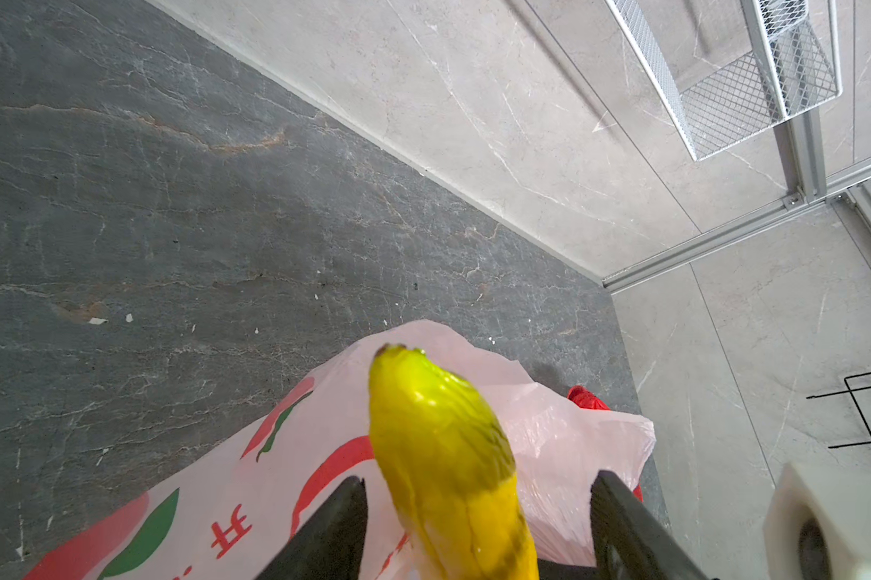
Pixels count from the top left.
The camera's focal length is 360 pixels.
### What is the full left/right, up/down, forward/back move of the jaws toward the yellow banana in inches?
right 0.2 in / down 0.0 in / back 0.6 in

